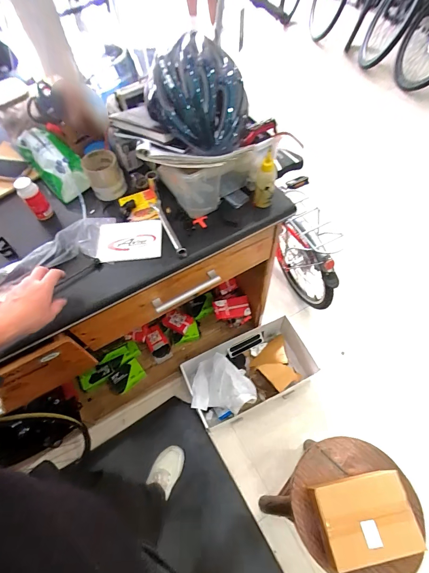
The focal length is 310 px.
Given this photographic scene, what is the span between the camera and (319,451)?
3.017 ft

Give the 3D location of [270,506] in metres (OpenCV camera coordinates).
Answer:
(0.191, 0.750, 1.062)

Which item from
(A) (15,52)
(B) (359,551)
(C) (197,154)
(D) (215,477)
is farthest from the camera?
(A) (15,52)

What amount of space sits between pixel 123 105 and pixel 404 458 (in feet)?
5.772

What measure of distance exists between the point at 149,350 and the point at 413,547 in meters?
1.065

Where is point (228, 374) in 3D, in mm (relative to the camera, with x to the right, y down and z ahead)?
(53, 332, 1179)

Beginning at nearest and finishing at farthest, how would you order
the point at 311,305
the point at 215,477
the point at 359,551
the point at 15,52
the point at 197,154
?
the point at 197,154, the point at 359,551, the point at 215,477, the point at 311,305, the point at 15,52

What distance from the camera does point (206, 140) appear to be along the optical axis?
1.991 feet

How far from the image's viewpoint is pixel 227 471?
128.1 centimetres

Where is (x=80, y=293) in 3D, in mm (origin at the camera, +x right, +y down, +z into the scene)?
(-289, 15, 673)

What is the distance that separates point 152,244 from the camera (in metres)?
0.705

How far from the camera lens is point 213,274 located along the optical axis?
2.712 ft

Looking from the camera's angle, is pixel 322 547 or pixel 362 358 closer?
pixel 322 547

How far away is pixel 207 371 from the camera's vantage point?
1236 millimetres

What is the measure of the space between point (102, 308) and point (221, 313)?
0.674m

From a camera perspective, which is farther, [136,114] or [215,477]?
[215,477]

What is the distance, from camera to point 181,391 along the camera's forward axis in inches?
55.25

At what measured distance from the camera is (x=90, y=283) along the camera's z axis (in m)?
0.682

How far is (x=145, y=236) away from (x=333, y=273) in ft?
2.529

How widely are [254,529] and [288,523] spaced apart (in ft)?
0.425

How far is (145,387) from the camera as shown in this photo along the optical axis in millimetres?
1345

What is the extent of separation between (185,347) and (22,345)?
82.3 cm

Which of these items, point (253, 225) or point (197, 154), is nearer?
point (197, 154)
